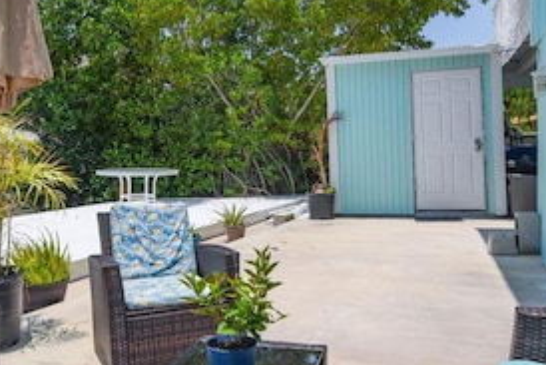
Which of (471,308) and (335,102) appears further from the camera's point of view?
(335,102)

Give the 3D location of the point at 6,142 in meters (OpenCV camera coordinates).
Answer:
(-1.61, -0.24, 3.70)

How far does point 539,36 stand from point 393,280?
288cm

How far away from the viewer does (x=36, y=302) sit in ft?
14.4

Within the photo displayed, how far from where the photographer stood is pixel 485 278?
511 cm

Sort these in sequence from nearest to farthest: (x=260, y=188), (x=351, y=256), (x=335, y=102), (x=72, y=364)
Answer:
(x=72, y=364) → (x=351, y=256) → (x=335, y=102) → (x=260, y=188)

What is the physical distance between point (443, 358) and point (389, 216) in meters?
6.27

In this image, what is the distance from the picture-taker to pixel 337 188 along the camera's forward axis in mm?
9750

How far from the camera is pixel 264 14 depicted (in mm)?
11386

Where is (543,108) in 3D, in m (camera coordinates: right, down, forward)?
(2.66, -0.72, 5.87)

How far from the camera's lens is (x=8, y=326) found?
359 cm

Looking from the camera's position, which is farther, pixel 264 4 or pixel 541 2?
pixel 264 4

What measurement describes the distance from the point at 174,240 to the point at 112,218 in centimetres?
40

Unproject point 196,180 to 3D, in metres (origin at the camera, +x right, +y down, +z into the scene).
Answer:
(-1.62, -0.04, 12.87)

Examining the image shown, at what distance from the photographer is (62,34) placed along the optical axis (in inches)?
502

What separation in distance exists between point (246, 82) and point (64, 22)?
4265mm

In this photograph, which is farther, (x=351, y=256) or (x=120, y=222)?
(x=351, y=256)

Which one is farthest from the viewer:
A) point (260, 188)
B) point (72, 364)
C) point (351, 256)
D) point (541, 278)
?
point (260, 188)

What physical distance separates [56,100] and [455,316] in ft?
35.0

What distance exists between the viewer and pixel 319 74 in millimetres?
12031

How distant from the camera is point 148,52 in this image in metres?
12.4

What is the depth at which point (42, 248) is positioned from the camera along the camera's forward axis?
4704 millimetres

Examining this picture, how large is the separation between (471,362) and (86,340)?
2.25 meters
